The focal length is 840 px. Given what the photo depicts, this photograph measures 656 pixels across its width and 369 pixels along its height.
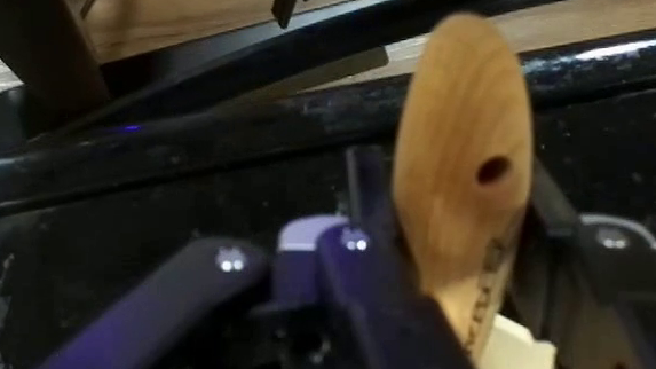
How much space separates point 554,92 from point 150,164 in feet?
0.586

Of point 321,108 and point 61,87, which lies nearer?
point 321,108

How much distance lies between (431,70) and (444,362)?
6.3cm

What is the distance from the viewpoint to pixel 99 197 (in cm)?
34.4

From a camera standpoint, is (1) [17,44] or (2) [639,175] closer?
(2) [639,175]

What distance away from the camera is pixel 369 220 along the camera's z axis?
0.138 metres

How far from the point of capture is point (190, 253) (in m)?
0.122

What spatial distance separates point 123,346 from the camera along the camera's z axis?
0.335 ft

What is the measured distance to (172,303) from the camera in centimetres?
11.1

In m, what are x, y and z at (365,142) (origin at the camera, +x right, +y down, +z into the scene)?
(0.016, -0.018, 0.363)

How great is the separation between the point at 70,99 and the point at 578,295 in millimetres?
946

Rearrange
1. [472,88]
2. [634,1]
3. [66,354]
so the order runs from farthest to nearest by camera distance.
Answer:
[634,1], [472,88], [66,354]

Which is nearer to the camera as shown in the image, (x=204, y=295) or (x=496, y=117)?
(x=204, y=295)

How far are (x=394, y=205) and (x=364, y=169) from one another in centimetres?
1.1

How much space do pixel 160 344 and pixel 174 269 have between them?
0.018 metres

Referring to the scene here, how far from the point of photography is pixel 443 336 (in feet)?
0.325

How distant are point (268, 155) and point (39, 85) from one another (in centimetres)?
62.7

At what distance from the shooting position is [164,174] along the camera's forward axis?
34.5cm

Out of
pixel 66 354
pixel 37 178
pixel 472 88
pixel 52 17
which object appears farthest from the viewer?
pixel 52 17

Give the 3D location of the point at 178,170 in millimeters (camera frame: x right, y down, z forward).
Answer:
(-62, -6, 346)

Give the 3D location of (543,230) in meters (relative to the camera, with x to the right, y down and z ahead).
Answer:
(0.036, 0.008, 0.145)

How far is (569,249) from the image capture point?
0.136 meters

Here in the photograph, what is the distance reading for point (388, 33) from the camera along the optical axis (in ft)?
1.469
